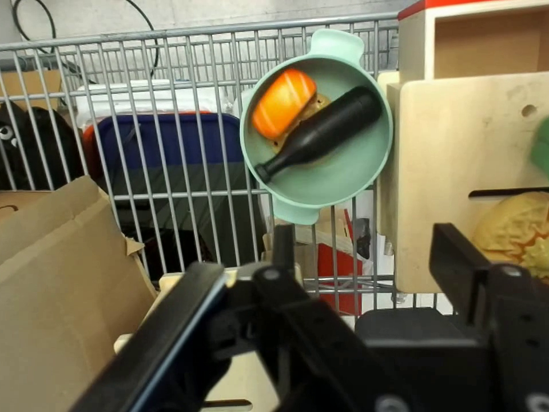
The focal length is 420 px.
Let me know the depth of the bottle near 322,132. Report lengths in cm.
About 32.5 centimeters.
Estimate the real-world distance between the surface at 11,241 and the bottle near 322,132. Report lengths in cm.
roughly 24.4 centimeters
What's the as-the-crow-flies distance from the surface at 460,28 to the bowl near 350,178 (cm)?
Roughly 14.4 centimeters in a straight line.
Distance of the bowl near 350,178 from camera < 70 centimeters?
yes
Check which of the surface at 11,241 and the surface at 94,343 is farther from the camera.
The surface at 94,343 is deeper.
distance the surface at 291,273 and the surface at 305,347
Report lengths in cm.
Close to 4.0 centimeters.
I need to know: is the surface at 460,28 nearer the camera than the surface at 291,273 is?
no
